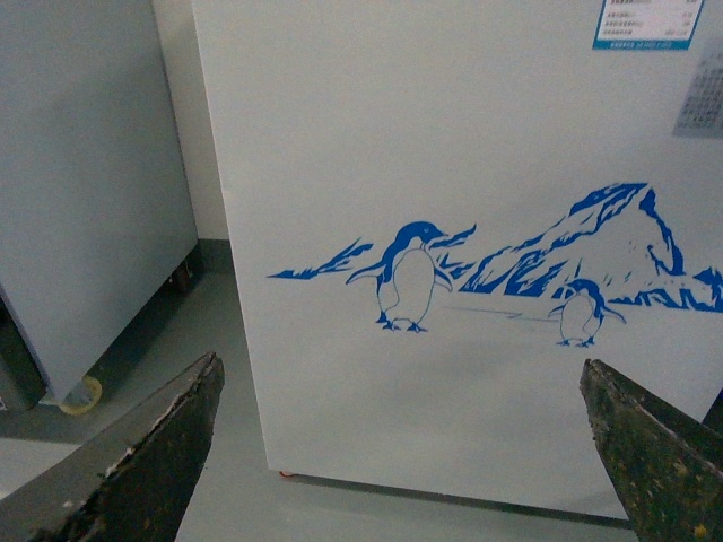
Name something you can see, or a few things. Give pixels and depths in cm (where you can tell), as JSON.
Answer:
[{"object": "fridge", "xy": [452, 134], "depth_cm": 36.6}, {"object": "grey cabinet", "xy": [79, 192]}, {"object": "penguin decal", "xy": [409, 278], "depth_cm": 44.0}]

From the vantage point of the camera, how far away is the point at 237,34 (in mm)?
354

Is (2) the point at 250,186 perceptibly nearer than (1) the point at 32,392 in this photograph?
Yes

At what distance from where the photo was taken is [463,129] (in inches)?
14.25

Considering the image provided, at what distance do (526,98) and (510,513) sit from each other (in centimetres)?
55.6

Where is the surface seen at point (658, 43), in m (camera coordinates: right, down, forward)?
(0.208, -0.164, 0.314)

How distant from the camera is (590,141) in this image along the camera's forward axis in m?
0.352

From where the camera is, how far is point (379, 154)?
0.384 meters

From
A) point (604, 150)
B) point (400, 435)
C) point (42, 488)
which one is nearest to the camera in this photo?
point (42, 488)

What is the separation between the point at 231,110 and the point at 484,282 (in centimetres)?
27.7

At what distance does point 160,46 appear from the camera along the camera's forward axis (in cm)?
89.1

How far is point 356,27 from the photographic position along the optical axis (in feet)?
1.108

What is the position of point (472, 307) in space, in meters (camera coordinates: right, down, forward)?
(0.110, 0.030, 0.445)

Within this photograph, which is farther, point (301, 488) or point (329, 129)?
point (301, 488)

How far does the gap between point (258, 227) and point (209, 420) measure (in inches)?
14.29

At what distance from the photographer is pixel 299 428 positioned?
583mm

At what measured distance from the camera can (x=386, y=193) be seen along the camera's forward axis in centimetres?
40.0

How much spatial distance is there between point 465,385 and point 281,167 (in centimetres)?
30.2
